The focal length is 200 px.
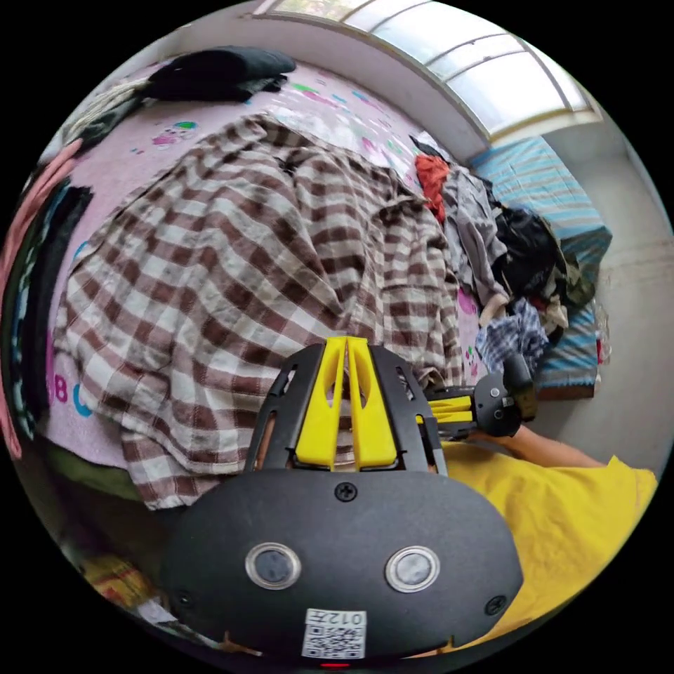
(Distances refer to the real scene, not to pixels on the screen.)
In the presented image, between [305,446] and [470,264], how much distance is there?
2.721ft

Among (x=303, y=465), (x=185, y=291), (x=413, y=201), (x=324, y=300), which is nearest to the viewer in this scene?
(x=303, y=465)

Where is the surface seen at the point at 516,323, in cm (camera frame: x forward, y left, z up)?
(66.0, -77.7, 9.0)

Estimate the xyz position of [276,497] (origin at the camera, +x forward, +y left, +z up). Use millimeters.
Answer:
(44, 18, -43)

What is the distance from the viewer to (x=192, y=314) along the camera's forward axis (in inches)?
7.15

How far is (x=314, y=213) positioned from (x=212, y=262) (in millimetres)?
195

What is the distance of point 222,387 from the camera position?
0.193 metres

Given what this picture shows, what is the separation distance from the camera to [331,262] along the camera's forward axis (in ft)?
0.974

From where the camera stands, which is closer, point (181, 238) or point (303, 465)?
point (303, 465)

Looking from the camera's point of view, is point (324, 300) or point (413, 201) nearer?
point (324, 300)

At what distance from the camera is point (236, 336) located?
0.696 feet

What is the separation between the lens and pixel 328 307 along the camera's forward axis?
27.5 centimetres

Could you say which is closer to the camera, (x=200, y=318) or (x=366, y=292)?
(x=200, y=318)

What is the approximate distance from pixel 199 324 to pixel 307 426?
191 mm

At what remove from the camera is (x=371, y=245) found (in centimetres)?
34.3

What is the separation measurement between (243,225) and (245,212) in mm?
22

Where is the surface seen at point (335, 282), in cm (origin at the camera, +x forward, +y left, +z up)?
(29.7, 0.8, 9.5)

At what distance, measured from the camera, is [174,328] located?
174mm

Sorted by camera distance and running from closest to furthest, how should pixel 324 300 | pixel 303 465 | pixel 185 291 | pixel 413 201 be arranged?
pixel 303 465 < pixel 185 291 < pixel 324 300 < pixel 413 201

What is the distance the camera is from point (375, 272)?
0.331m

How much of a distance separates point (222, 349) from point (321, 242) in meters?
0.220

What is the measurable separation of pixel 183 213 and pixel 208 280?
131mm

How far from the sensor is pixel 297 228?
0.775 ft
